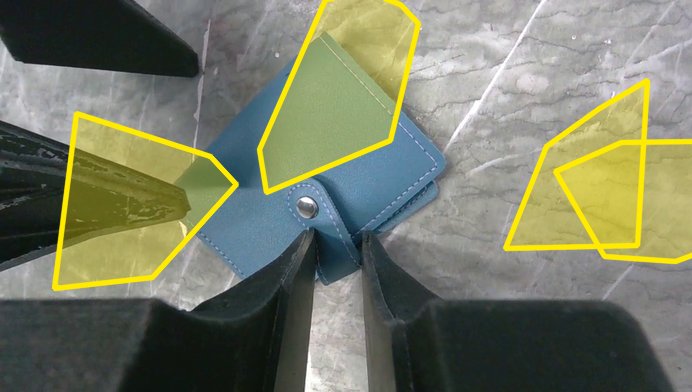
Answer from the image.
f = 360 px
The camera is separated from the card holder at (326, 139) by 141 mm.
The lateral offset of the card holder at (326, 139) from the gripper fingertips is 5 mm left.
